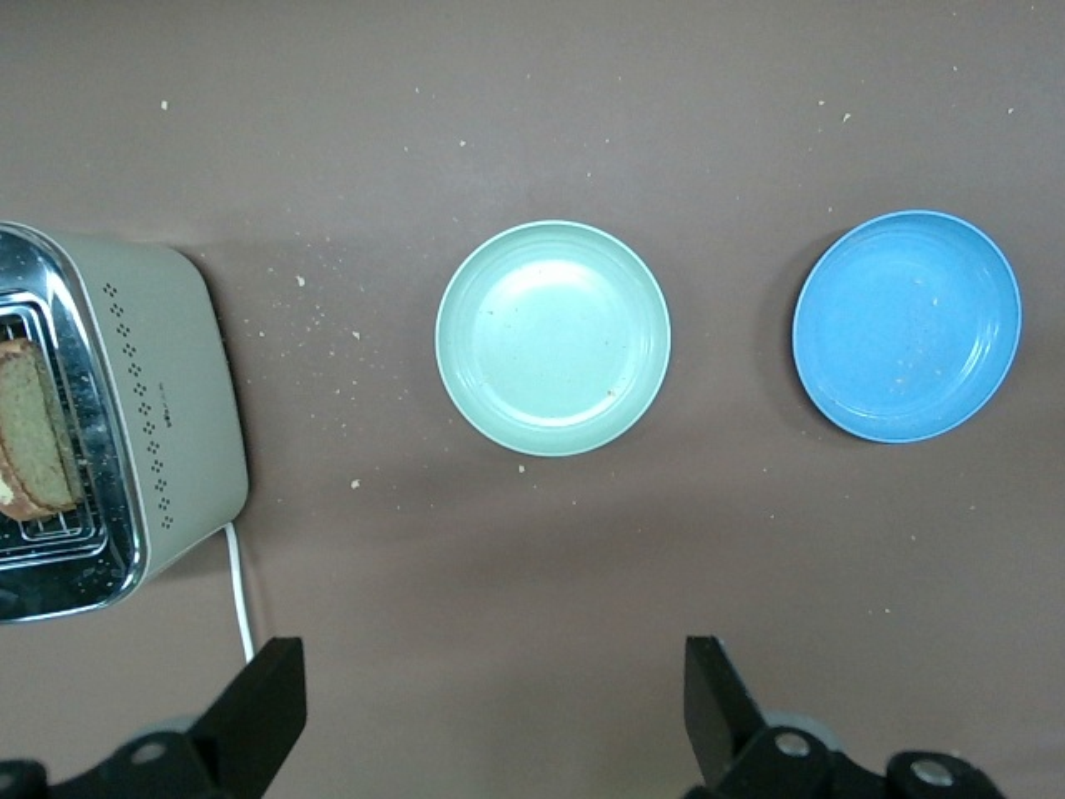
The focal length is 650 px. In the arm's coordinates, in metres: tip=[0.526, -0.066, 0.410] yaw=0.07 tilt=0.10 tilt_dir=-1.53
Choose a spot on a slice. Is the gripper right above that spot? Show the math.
Slice: at (35, 441)
Where the gripper would land: (527, 389)
Gap right in the image ≈ -0.282 m
Gap up in the image ≈ 0.008 m, ignoring height (the point only appears below the landing spot because of the viewpoint)
Image right, in the arm's axes = (cos(yaw), sin(yaw)) = (cos(0.07), sin(0.07)) = (0.998, 0.070)
Image up, in the arm's axes = (-sin(yaw), cos(yaw)) = (-0.070, 0.998)
Move = gap right * image right + gap up * image up = -0.282 * (0.998, 0.070) + 0.008 * (-0.070, 0.998) = (-0.282, -0.012) m
New position = tip + move = (0.526, -0.066) + (-0.282, -0.012) = (0.244, -0.078) m
Length of the move = sqrt((-0.282)^2 + (-0.012)^2) = 0.282 m
Lined up (within 0.02 m)? 0.282 >= 0.02, so no
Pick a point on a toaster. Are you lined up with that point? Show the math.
Toaster: at (120, 320)
Where the gripper would land: (527, 389)
Gap right in the image ≈ -0.258 m
Gap up in the image ≈ 0.074 m
Image right, in the arm's axes = (cos(yaw), sin(yaw)) = (cos(0.07), sin(0.07)) = (0.998, 0.070)
Image up, in the arm's axes = (-sin(yaw), cos(yaw)) = (-0.070, 0.998)
Move = gap right * image right + gap up * image up = -0.258 * (0.998, 0.070) + 0.074 * (-0.070, 0.998) = (-0.263, 0.056) m
New position = tip + move = (0.526, -0.066) + (-0.263, 0.056) = (0.263, -0.010) m
Length of the move = sqrt((-0.263)^2 + 0.056^2) = 0.269 m
Lined up (within 0.02 m)? 0.269 >= 0.02, so no
